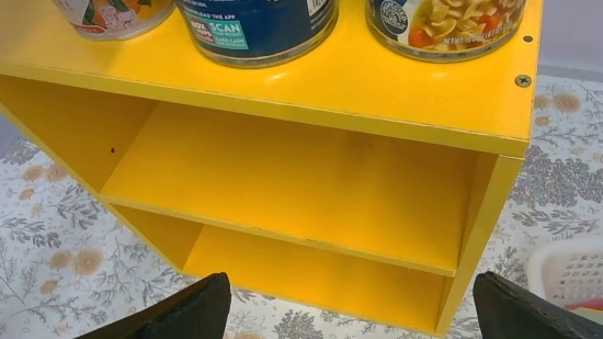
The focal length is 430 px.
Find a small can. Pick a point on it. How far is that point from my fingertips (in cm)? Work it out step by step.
Where the fingertips would meet: pixel (352, 281), depth ~ 14.9 cm
Small can: pixel (432, 9), depth ~ 19.2 cm
Ahead = object depth - fingertip depth = 19.2 - 14.9 = 4.3 cm
Right of the fingertips ~ 3.6 cm
Down from the fingertips ~ -11.7 cm
Total distance = sqrt(ahead**2 + right**2 + down**2) = sqrt(4.3**2 + 3.6**2 + (-11.7)**2) = 13.0 cm
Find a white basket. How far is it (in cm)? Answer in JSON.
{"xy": [573, 271], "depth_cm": 44.9}
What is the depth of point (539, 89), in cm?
66.7
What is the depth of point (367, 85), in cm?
21.4
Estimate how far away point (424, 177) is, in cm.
37.2
